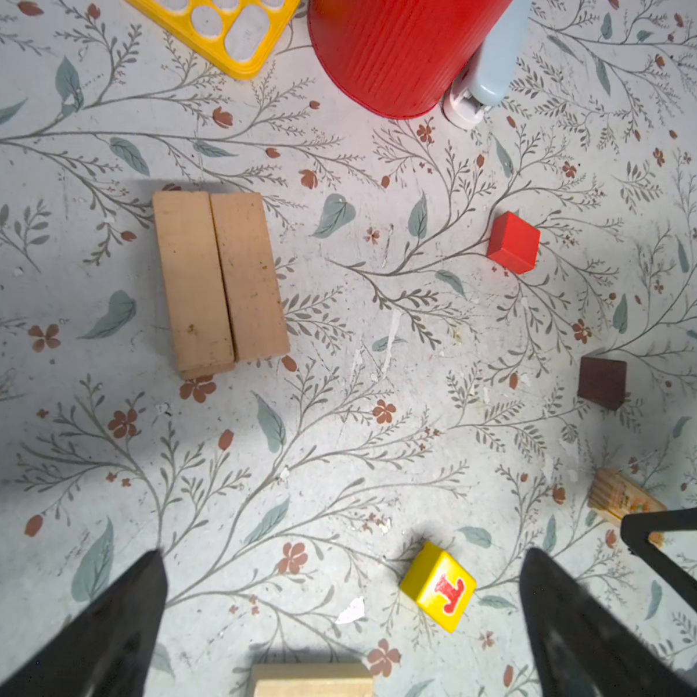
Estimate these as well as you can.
Hauling the yellow cube near (437, 584) over to the wooden block near (255, 306), which side of the yellow cube near (437, 584) is the leading side, right or left? -> left
In a top-to-bottom list of what's in the photo, would the ribbed red plastic pencil cup near (394, 49) be placed ahead of the yellow cube near (437, 584)? -> yes
If the yellow cube near (437, 584) should be pushed away from the wooden block near (255, 306), do the fingers go on its left or right side in the camera image? -> left
